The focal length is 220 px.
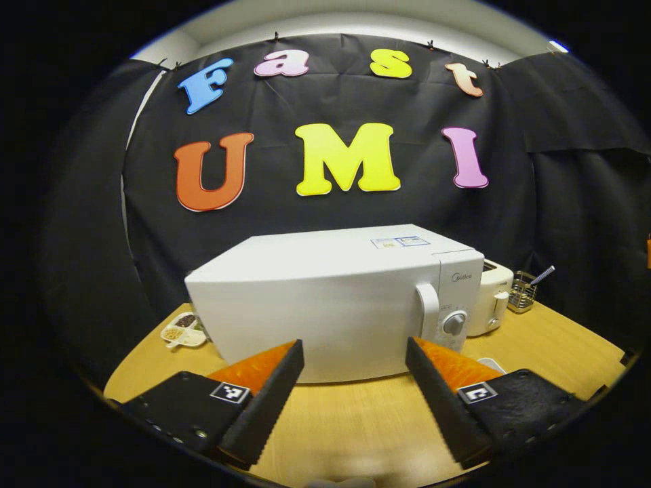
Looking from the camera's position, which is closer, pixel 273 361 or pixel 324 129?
pixel 273 361

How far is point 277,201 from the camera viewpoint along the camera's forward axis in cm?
64.6

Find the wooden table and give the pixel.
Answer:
[362, 419]

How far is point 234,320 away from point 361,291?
0.550 feet

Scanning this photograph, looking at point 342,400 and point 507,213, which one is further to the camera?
point 507,213

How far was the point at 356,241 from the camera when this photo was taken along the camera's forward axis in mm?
357

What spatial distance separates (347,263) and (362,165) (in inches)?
20.44

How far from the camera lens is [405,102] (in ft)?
2.016

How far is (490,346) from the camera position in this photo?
0.295m

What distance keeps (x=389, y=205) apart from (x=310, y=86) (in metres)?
0.586

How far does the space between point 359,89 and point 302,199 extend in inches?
20.52

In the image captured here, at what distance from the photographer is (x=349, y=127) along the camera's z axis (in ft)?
2.067

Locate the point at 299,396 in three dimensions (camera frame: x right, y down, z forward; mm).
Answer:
(-55, 273, 262)

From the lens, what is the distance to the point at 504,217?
2.097 feet

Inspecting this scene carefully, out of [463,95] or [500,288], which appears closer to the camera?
[500,288]

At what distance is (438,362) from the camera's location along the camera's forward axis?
9.5 centimetres

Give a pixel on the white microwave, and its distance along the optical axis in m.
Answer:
[328, 297], 0.237 m

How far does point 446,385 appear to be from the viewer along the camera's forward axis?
6.9 centimetres

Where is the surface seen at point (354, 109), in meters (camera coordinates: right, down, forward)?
(0.080, -0.536, 0.619)
